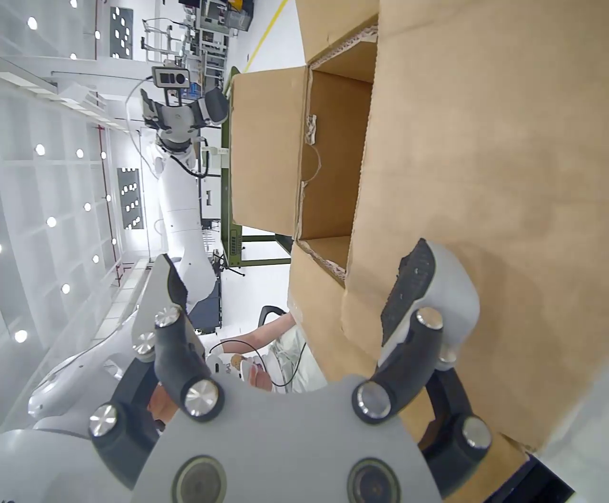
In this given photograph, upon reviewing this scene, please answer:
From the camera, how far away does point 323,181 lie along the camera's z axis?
326 millimetres

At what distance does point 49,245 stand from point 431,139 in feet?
21.164

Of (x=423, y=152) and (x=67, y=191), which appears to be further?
(x=67, y=191)

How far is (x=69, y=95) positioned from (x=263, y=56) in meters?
4.357

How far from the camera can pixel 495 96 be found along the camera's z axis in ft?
0.306

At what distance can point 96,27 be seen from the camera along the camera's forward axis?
4.384 m

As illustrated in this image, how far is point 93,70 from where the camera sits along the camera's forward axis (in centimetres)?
405.8

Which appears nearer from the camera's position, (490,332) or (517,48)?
(517,48)

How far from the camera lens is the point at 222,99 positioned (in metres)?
0.407

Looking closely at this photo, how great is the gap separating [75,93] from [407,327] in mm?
6736

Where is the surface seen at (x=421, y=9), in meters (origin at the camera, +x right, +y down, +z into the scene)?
(0.072, -0.133, 0.115)

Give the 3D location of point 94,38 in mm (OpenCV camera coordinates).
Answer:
(-4606, -4671, 4606)

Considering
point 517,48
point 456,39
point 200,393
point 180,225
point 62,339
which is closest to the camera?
point 200,393

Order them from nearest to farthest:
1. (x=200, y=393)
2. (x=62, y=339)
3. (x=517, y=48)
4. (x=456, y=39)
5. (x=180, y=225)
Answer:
(x=200, y=393) < (x=517, y=48) < (x=456, y=39) < (x=180, y=225) < (x=62, y=339)

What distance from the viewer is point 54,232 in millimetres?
4378

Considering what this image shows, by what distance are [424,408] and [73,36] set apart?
7.437m

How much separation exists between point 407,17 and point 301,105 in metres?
0.177

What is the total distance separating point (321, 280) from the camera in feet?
0.924

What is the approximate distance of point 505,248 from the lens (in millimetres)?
99

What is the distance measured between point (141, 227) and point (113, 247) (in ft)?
3.477

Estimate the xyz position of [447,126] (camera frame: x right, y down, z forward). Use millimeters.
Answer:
(81, -62, 115)

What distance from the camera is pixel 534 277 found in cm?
9.0
